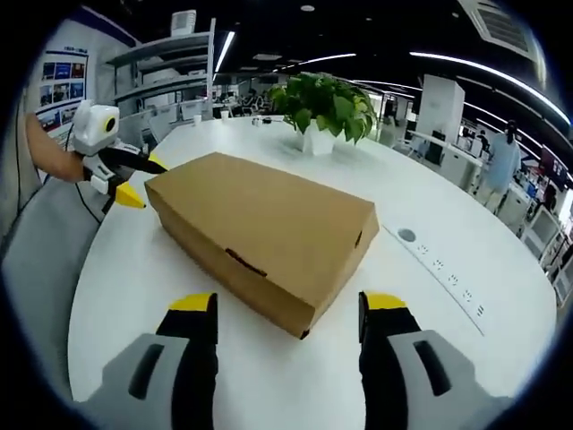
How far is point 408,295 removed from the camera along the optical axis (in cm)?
19.8

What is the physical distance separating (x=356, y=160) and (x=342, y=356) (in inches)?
24.07

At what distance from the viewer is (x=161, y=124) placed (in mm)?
1019

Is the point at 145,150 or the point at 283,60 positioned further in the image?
the point at 283,60

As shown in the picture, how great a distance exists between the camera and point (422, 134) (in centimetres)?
255.5

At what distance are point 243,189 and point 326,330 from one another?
180mm

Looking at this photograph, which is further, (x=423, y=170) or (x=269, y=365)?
(x=423, y=170)

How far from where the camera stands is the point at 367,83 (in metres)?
4.97

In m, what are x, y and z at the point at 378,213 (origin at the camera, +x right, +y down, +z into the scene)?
(0.186, 0.004, 0.354)

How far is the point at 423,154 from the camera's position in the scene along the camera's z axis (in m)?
3.31

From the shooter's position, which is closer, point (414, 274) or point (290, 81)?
point (414, 274)

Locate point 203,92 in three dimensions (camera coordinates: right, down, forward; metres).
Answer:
(-2.106, -3.010, 3.739)

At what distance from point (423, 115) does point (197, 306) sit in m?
5.80

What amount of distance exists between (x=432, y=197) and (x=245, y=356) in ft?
1.93

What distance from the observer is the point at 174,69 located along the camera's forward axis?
258.4 centimetres

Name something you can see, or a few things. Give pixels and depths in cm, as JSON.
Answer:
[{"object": "box", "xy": [269, 233], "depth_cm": 14.7}, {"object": "plant", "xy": [327, 103], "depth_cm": 48.9}, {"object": "power strip inset", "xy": [443, 269], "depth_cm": 22.8}]

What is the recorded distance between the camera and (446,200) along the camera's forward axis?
43.5 centimetres

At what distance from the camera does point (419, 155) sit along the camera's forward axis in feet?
11.02
